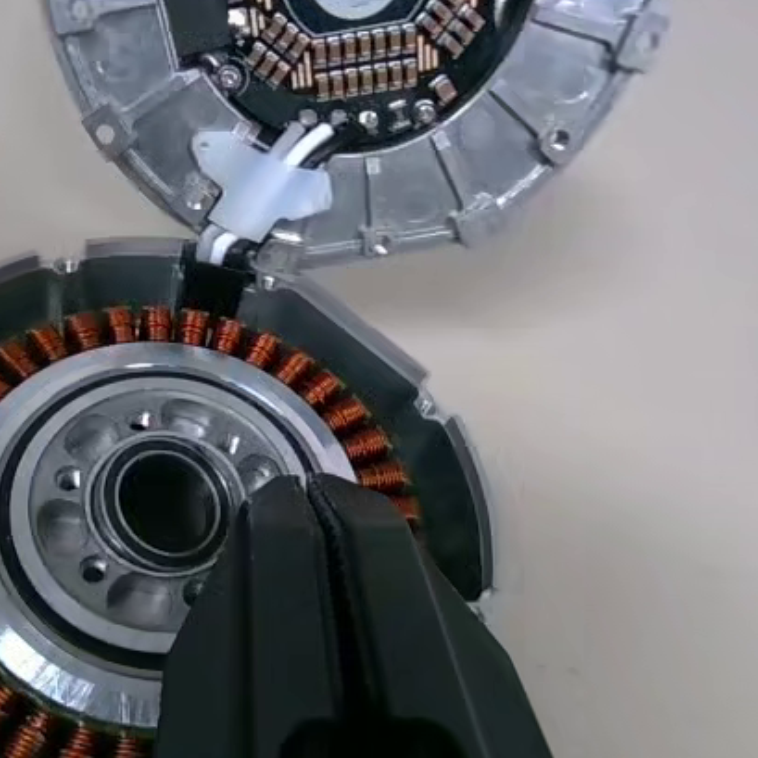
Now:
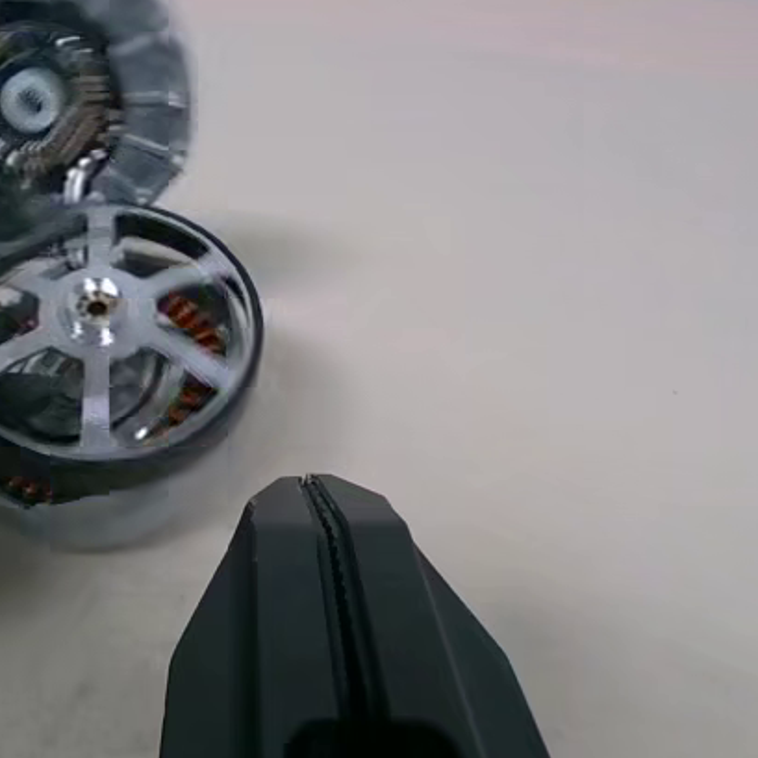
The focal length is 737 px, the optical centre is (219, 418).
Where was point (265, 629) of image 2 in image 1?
on the gripper
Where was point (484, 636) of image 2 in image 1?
on the gripper
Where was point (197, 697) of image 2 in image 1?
on the gripper
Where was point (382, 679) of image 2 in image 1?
on the gripper
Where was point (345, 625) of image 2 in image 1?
on the gripper
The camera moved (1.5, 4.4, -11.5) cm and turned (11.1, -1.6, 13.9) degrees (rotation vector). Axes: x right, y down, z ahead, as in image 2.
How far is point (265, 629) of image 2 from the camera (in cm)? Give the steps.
Same point in image 1: it moves with the camera, so can't triangulate
Depth by eye ≈ 6.4 cm
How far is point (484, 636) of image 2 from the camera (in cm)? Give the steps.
Same point in image 1: it moves with the camera, so can't triangulate
Depth by eye ≈ 6.7 cm
